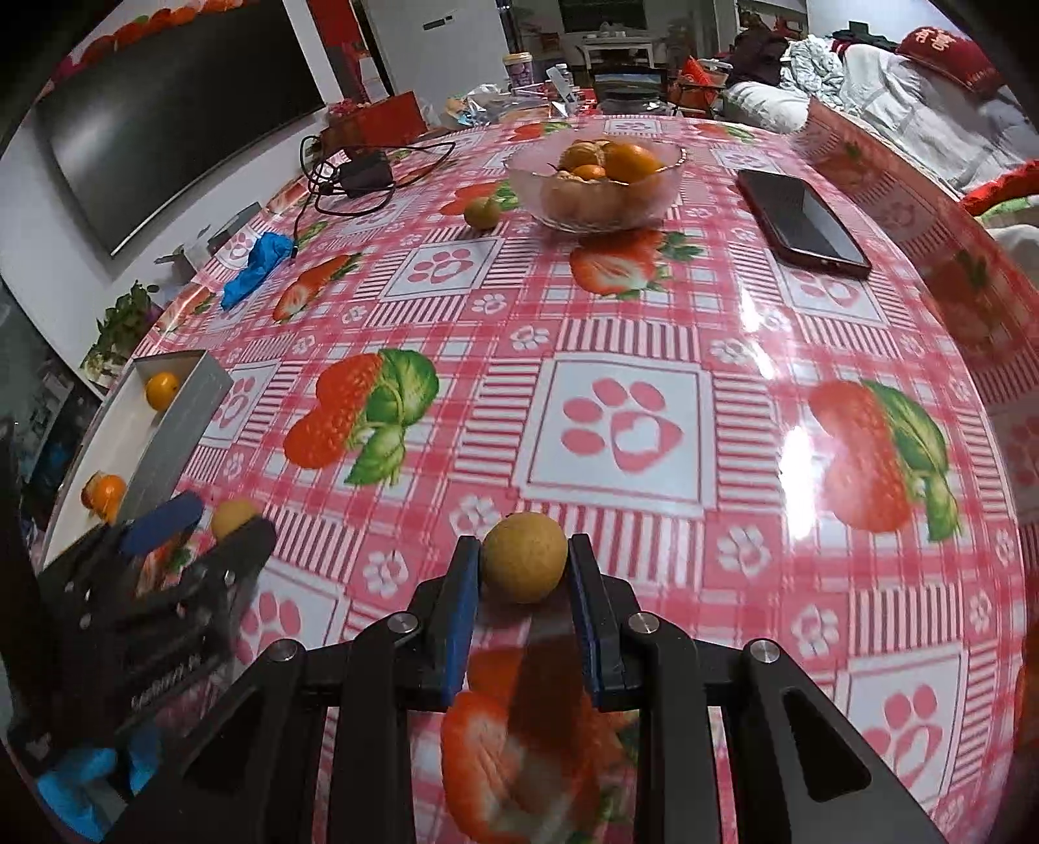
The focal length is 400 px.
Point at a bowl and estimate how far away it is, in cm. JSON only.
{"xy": [604, 206], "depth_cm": 20.8}
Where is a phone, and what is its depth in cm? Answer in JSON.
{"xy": [802, 230], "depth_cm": 19.9}
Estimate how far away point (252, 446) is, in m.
0.193
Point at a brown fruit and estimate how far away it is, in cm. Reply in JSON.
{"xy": [525, 549], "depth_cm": 10.2}
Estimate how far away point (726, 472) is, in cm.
13.5
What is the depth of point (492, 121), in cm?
70.6
